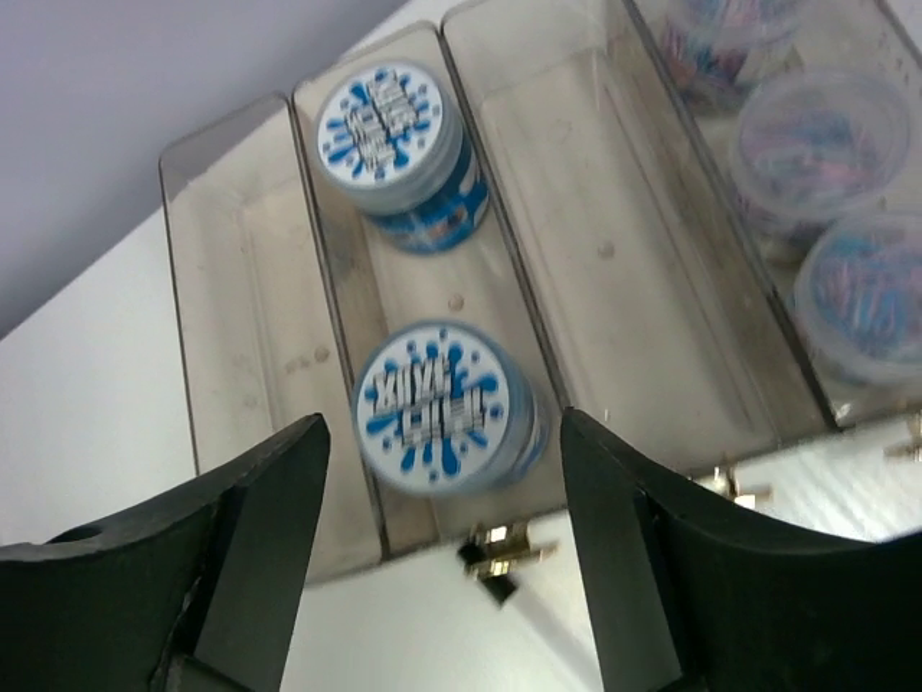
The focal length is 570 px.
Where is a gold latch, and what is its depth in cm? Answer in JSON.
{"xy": [507, 548], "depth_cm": 21.6}
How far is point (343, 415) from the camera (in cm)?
29.4
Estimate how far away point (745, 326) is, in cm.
23.3
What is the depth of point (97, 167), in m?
0.350
